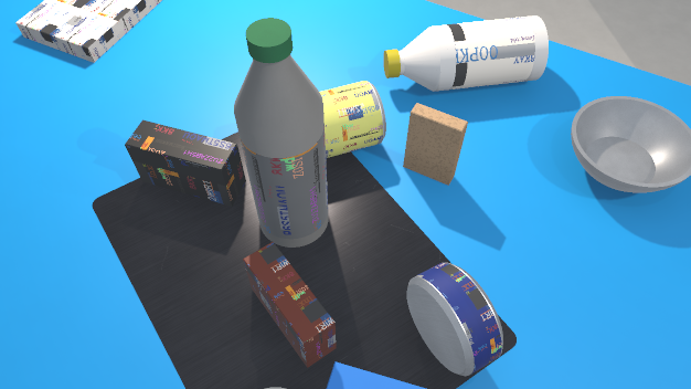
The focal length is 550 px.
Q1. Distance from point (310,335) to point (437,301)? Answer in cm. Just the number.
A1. 9.8

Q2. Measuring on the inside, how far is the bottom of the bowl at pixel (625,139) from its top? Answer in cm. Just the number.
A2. 3.4

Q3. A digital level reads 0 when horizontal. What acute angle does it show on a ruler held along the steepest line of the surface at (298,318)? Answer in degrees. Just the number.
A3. 0

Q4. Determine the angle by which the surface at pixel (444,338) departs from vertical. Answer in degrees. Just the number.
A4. 0

